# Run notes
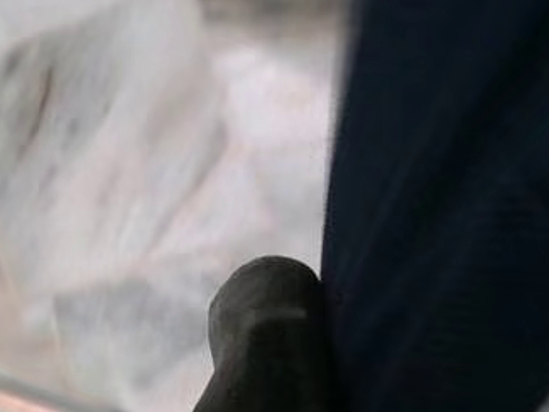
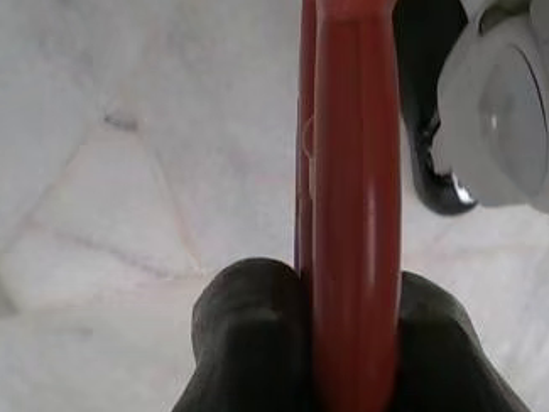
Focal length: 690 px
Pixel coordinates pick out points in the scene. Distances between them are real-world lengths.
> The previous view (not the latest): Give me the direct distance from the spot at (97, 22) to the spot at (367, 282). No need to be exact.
about 84 centimetres
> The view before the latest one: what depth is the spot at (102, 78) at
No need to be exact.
about 83 centimetres
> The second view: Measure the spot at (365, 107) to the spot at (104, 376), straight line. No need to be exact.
about 71 centimetres
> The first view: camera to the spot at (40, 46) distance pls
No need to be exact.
about 86 centimetres
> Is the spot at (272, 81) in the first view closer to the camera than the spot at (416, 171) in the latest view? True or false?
false
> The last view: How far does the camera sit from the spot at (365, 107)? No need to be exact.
about 6 centimetres
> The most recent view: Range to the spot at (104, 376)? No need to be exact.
about 72 centimetres
